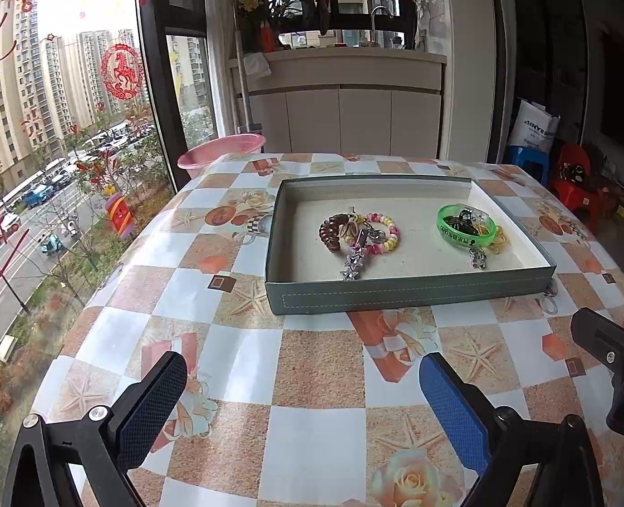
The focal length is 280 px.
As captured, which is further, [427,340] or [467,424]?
[427,340]

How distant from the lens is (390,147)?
4.944 ft

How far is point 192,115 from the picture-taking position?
4.178ft

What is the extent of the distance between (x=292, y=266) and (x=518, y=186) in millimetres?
476

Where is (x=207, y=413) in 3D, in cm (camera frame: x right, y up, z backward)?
(-7.1, -10.8, -15.9)

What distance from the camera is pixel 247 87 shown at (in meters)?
1.304

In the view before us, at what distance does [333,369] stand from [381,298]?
0.069 metres

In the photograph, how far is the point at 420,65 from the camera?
116.9 centimetres

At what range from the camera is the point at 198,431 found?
147 mm

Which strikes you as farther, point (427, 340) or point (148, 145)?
point (148, 145)

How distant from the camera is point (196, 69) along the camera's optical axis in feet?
3.984

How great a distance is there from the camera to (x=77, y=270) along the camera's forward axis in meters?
0.657

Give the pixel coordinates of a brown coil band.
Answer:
(333, 233)

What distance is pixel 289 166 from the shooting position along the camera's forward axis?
0.512 meters

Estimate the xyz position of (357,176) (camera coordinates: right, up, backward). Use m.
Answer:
(0.063, 0.106, -0.374)

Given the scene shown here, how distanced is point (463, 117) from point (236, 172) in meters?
1.325

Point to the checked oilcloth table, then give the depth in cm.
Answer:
(317, 371), 18.7 cm

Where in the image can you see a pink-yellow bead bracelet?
[385,234]

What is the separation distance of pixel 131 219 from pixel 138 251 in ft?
2.543

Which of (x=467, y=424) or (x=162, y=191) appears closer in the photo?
(x=467, y=424)

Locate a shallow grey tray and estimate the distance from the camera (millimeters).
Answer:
(408, 296), 218 millimeters

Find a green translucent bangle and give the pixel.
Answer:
[465,231]
